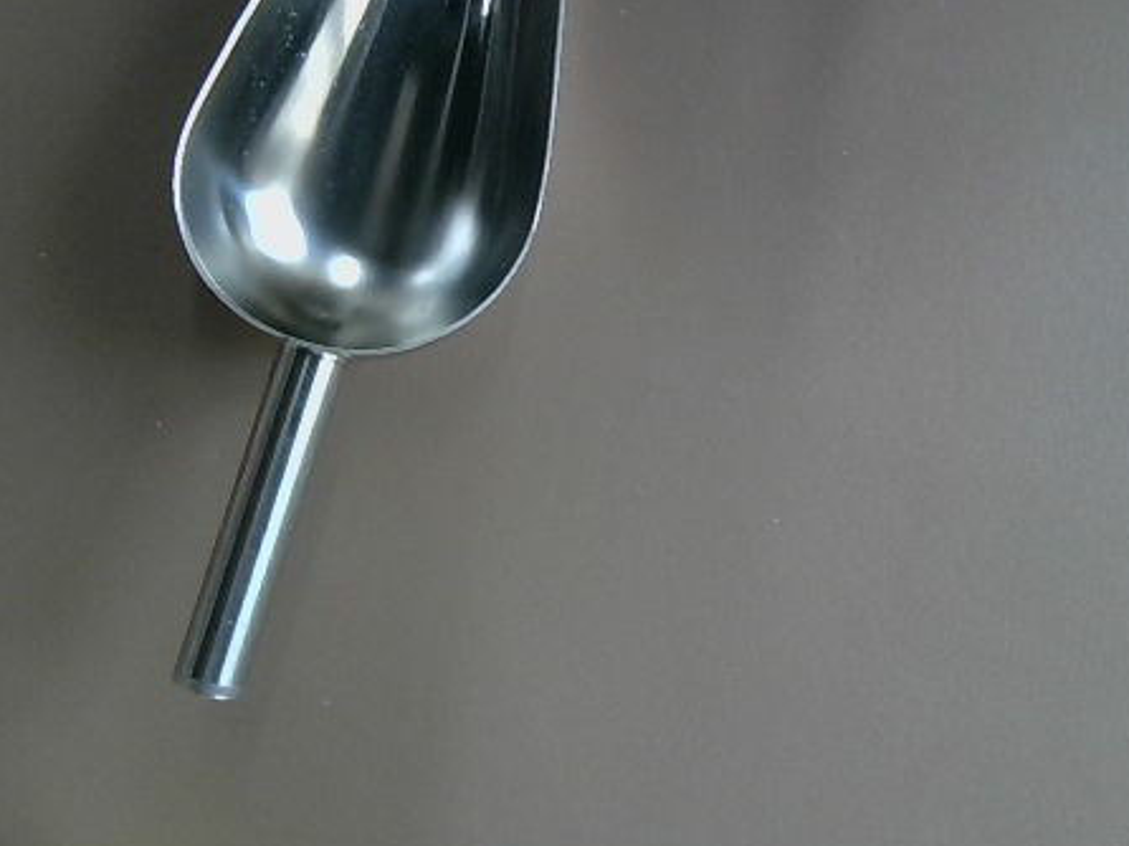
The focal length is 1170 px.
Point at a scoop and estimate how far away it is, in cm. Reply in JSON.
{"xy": [360, 163], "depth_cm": 32.9}
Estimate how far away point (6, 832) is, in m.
0.360
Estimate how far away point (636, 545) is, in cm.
35.8
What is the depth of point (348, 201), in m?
0.328
